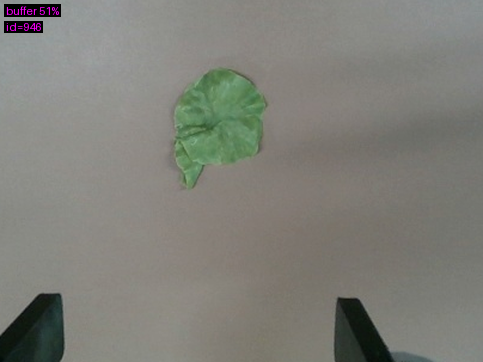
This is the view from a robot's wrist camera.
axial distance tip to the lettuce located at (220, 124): 14.9 in
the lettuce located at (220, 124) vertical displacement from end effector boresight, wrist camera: Up: 2.1 in
